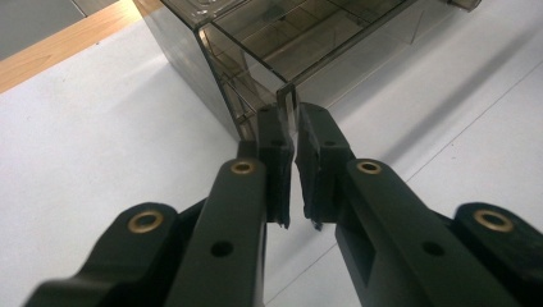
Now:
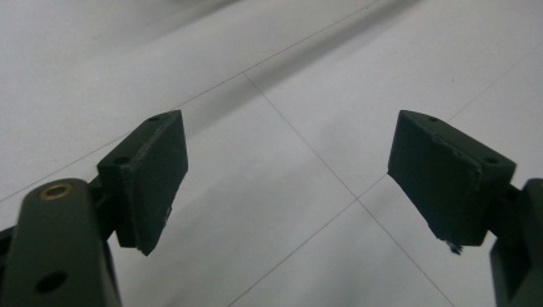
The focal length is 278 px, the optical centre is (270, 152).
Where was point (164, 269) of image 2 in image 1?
out of view
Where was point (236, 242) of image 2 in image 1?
out of view
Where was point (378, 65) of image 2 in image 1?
hidden
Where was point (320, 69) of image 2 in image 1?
hidden
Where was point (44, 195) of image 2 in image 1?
on the gripper
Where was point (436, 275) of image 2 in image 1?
out of view
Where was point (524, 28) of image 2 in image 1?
out of view
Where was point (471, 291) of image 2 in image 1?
out of view
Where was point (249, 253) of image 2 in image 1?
out of view
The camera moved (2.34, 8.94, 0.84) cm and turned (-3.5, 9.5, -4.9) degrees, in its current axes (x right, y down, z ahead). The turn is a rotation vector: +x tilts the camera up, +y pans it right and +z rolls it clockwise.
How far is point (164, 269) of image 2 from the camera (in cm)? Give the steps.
In image 1: out of view, so can't triangulate
Depth ≈ 10.9 cm
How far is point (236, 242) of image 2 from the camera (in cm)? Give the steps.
In image 1: out of view, so can't triangulate
Depth ≈ 11.5 cm
